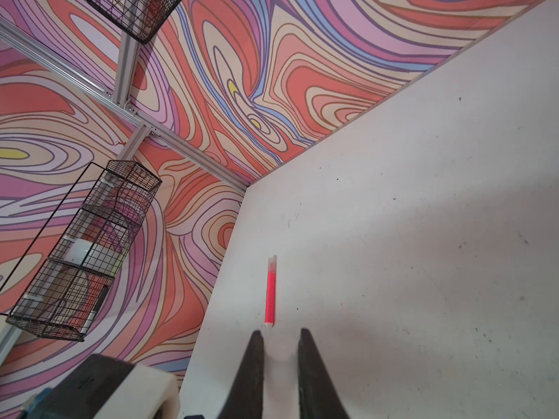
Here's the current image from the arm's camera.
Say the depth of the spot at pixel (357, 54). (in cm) around 44.8 centimeters
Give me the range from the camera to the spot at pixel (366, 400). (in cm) around 25.7 centimeters
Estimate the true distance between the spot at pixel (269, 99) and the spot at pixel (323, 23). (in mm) around 198 millimeters
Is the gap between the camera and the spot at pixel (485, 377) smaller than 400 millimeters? yes
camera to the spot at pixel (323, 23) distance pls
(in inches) around 16.7 inches
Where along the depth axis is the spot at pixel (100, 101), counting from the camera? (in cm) around 67.8 centimeters
